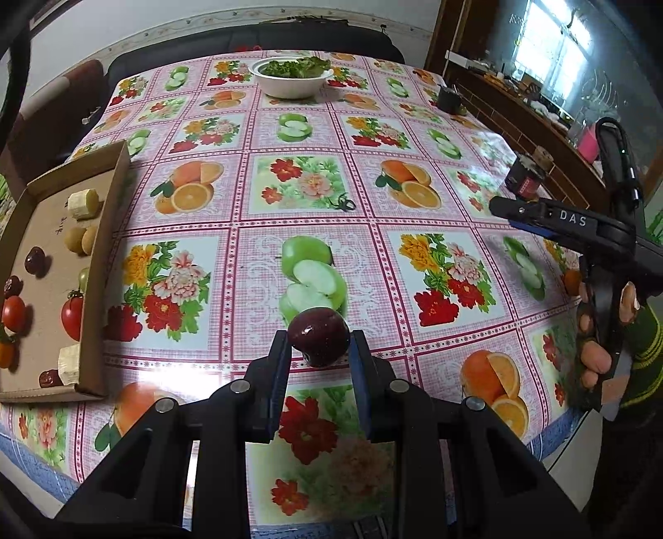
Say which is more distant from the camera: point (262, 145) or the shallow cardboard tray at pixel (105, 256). Point (262, 145).
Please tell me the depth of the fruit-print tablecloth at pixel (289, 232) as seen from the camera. About 213 mm.
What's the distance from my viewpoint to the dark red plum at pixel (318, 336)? About 111 mm.
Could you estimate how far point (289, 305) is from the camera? About 177 mm.
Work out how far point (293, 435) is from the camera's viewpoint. About 127 mm.
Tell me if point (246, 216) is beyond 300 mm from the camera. No.
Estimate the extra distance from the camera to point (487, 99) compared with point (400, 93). About 323 mm.
